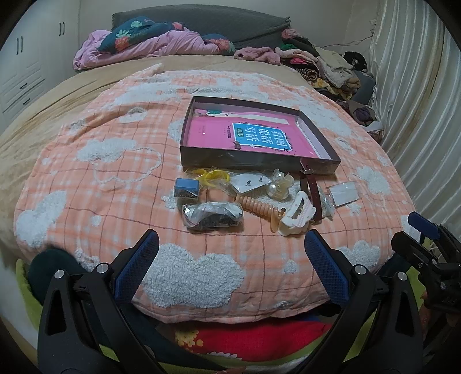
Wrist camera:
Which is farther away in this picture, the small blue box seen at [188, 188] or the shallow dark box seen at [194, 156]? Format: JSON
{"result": "shallow dark box"}
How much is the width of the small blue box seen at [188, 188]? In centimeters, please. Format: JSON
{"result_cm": 3.2}
